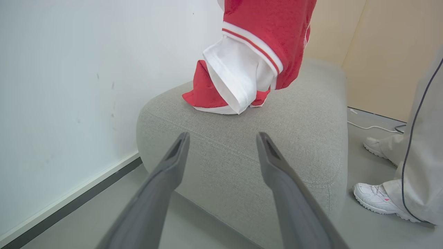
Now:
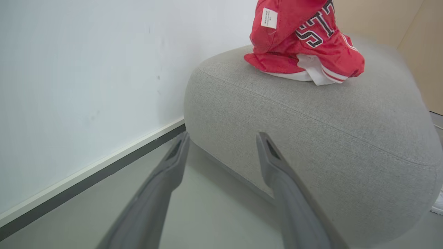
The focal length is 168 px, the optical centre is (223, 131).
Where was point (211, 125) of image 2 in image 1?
[158, 158]
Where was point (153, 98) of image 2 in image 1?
[109, 134]
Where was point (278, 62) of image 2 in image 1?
[205, 103]
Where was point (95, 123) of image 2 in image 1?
[51, 165]
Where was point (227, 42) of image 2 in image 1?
[181, 75]
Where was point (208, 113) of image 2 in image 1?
[154, 148]
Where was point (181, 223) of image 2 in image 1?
out of view
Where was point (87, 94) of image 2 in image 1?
[40, 140]
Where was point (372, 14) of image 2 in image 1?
[317, 36]
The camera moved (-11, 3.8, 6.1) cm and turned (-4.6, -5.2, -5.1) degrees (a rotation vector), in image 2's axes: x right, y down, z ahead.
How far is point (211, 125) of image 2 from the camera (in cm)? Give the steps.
Match in image 1: (158, 158)
Lens distortion: small
With the camera's turn undone = (158, 158) rotated by (4.6, 5.2, 5.1) degrees = (174, 139)
Disparity in x = 174 − 211 = -37 px
Pixels from centre = 174 − 223 = -49 px
Depth = (focal length × move right − pixels from centre × move ahead) / disparity = (168 × (-11) − (-49) × 6.1) / (-37) = (-1848 − (-298.9)) / (-37) = -1549.1 / (-37) = 41.9 cm
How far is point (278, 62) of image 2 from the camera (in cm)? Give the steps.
Match in image 1: (205, 103)
Lens distortion: small
With the camera's turn undone = (205, 103) rotated by (4.6, 5.2, 5.1) degrees = (223, 88)
Disparity in x = 223 − 278 = -55 px
Pixels from centre = 223 − 223 = 0 px
Depth = (focal length × move right − pixels from centre × move ahead) / disparity = (168 × (-11) − 0 × 6.1) / (-55) = (-1848 − 0) / (-55) = -1848 / (-55) = 33.6 cm
